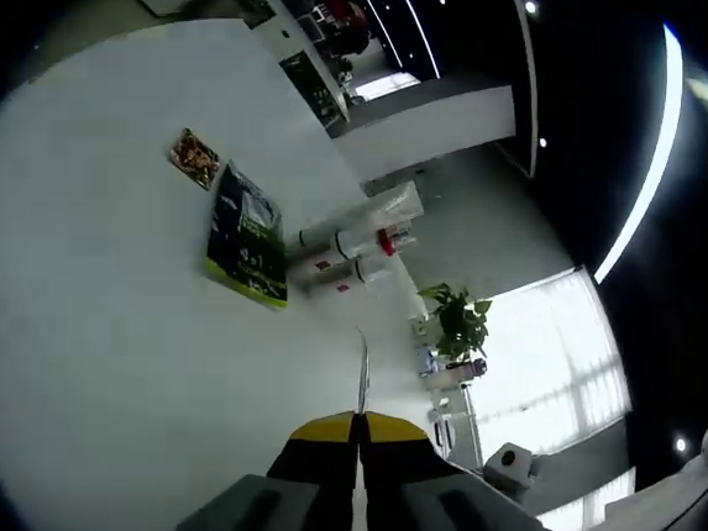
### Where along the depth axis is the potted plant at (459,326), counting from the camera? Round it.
1.0 m.

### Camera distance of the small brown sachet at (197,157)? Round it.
0.2 m.

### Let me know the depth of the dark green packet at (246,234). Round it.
0.3 m.

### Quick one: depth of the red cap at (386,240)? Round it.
0.3 m.

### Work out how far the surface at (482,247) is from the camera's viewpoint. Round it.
2.7 m.

